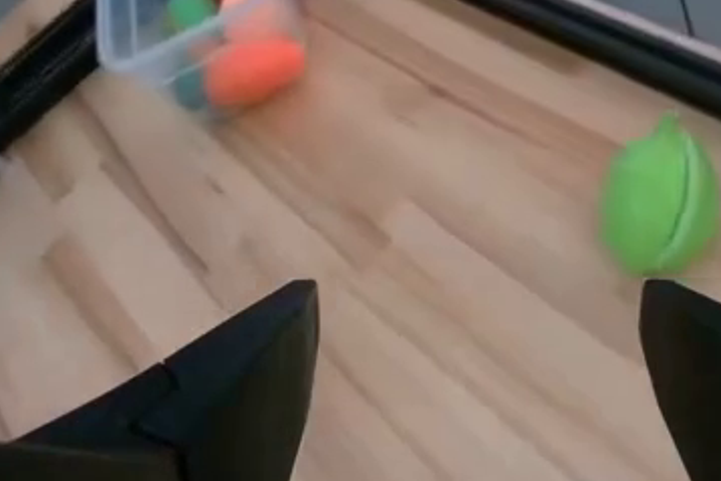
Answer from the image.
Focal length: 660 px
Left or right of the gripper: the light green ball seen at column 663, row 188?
Right.

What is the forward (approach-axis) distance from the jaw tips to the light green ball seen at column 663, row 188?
About 17.4 centimeters.

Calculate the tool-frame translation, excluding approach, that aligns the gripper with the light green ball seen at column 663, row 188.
Right: 9.2 centimeters, then down: 4.2 centimeters.

